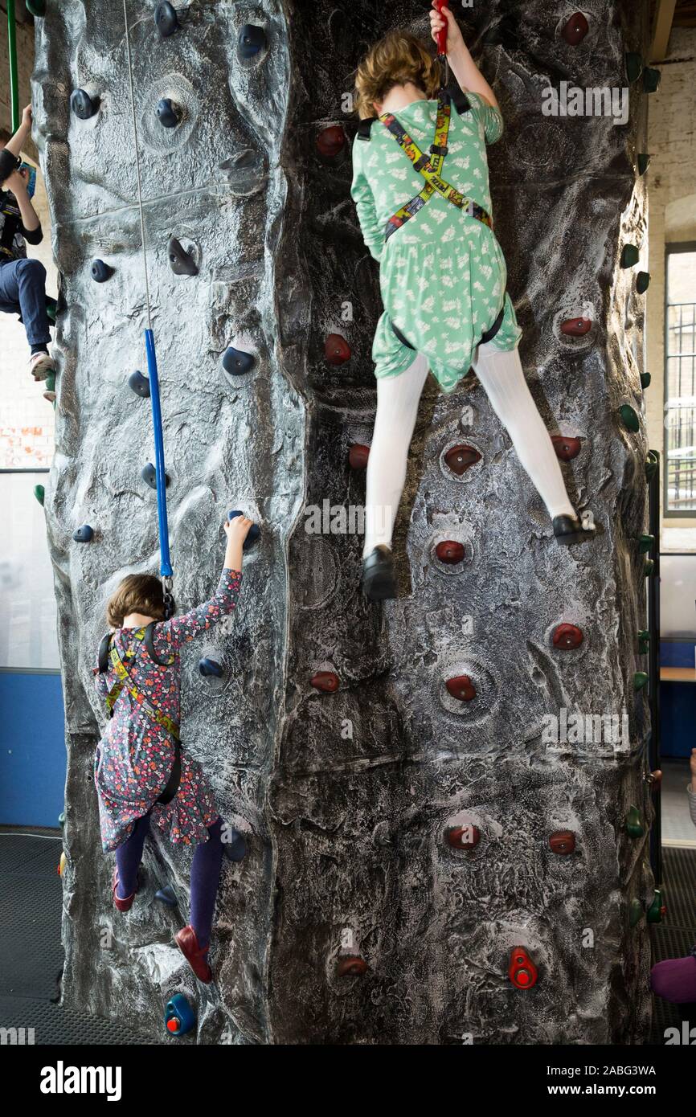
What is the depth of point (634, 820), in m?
3.578
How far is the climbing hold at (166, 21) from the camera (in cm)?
357.2
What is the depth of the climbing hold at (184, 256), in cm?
352.5
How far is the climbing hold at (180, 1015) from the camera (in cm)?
375.8
